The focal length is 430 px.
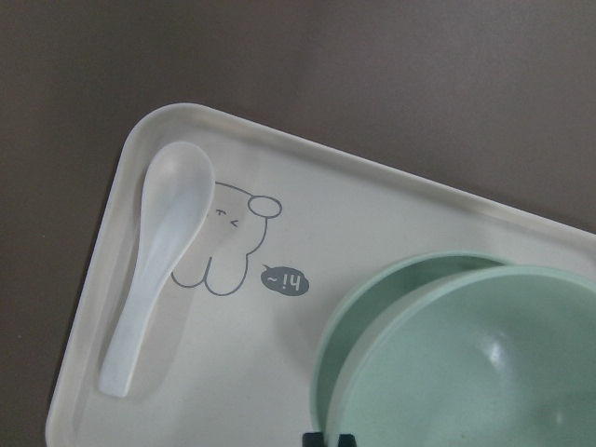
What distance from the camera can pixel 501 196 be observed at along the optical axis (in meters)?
0.261

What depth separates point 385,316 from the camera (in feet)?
0.613

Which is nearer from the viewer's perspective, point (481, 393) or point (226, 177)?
point (481, 393)

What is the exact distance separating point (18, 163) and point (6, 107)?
0.099ft

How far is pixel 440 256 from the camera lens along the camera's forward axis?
24.6 centimetres

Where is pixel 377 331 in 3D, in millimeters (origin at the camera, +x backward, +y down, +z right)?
(-180, 44, 33)

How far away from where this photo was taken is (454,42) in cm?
25.0

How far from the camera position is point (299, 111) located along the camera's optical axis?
245 millimetres

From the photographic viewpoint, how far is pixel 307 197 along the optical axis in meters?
0.248

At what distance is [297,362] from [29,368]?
0.495 ft

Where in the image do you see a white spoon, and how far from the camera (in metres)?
(158,262), 0.230 metres

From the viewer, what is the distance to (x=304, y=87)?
244mm

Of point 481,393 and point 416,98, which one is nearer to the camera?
point 481,393

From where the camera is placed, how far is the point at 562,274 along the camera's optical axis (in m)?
0.186

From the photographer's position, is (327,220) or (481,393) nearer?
(481,393)

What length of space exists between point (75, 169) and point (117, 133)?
3.0cm

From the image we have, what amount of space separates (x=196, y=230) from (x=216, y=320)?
0.182 feet

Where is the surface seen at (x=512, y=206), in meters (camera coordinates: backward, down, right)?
(-0.262, -0.012, 0.130)
